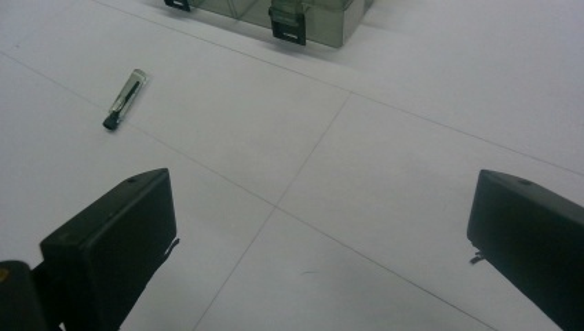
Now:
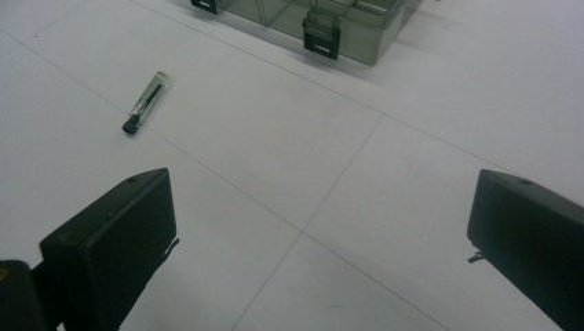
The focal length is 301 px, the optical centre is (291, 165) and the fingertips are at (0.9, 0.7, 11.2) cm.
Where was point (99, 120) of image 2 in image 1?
[80, 119]
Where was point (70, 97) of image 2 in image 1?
[52, 99]
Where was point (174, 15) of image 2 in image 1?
[149, 16]
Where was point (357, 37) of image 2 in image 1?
[321, 21]
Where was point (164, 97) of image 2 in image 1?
[142, 92]
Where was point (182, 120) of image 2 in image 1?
[160, 113]
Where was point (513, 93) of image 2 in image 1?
[476, 64]
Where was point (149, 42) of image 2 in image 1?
[126, 42]
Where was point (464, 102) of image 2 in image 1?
[429, 76]
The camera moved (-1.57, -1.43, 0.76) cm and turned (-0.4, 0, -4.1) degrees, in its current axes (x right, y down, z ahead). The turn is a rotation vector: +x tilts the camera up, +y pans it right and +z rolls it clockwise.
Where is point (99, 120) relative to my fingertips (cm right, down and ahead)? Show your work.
Same point in image 1: (80, 119)
Lens distortion: small
Corrected for the turn = (80, 119) rotated by (0.4, 0, 4.1) degrees = (84, 102)
Parallax in y = 102 - 120 = -18 px
Pixels from centre = 102 - 165 = -63 px
Depth = (focal length × move down - pixels from centre × move ahead) / parallax = (301 × (-1.43) - (-63) × 0.76) / (-18) = (-430.43 - (-47.88)) / (-18) = -382.55 / (-18) = 21.3 cm
Right of the camera ≈ -13.8 cm
Down from the camera ≈ -3.2 cm
From the fingertips = (right, down, depth) - fingertips = (-13.8, -3.2, 21.3) - (0.9, 0.7, 11.2) = (-14.7, -3.9, 10.1) cm
Would the fingertips close on that exact spot? no
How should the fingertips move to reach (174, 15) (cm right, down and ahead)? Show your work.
Same point in image 1: (149, 16)
Lens distortion: small
Corrected for the turn = (149, 16) rotated by (0.4, 0, 4.1) degrees = (160, 4)
Parallax in x = 160 - 174 = -14 px
Pixels from centre = 160 - 291 = -131 px
Depth = (focal length × move right - pixels from centre × move ahead) / parallax = (301 × (-1.57) - (-131) × 0.76) / (-14) = (-472.57 - (-99.56)) / (-14) = -373.01 / (-14) = 26.6 cm
Right of the camera ≈ -10.5 cm
Down from the camera ≈ -13.3 cm
From the fingertips = (right, down, depth) - fingertips = (-10.5, -13.3, 26.6) - (0.9, 0.7, 11.2) = (-11.4, -14.0, 15.4) cm
Would the fingertips close on that exact spot? no
